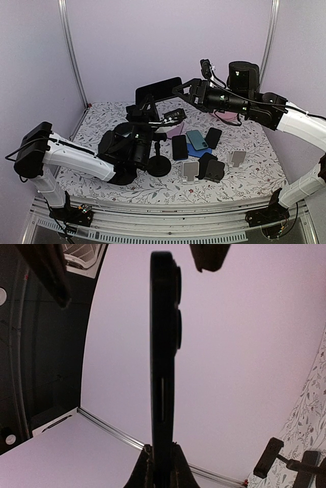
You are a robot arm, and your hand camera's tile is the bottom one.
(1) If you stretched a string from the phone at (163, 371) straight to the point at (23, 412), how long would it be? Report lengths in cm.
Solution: ~263.4cm
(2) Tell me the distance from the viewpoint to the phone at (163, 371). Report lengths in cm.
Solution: ~5.7cm
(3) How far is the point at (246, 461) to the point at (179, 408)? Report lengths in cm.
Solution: ~39.4cm
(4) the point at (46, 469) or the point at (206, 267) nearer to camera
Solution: the point at (206, 267)
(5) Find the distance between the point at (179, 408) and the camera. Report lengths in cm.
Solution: ~68.2cm
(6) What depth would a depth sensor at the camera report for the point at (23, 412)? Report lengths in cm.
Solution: ~178.5cm
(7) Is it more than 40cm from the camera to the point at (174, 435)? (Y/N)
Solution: Y
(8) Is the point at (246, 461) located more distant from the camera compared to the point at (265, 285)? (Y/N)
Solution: Y
